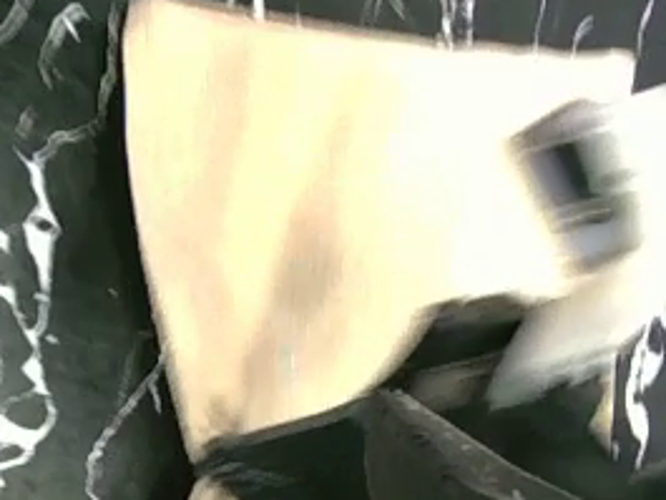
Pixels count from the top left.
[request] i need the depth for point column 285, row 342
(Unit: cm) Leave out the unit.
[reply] 36.9
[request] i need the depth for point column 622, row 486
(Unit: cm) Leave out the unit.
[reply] 24.5
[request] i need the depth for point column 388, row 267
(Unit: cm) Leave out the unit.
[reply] 39.3
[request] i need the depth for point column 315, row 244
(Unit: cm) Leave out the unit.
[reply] 37.0
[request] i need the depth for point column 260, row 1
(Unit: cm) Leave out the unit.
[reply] 35.3
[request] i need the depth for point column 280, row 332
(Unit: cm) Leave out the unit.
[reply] 36.7
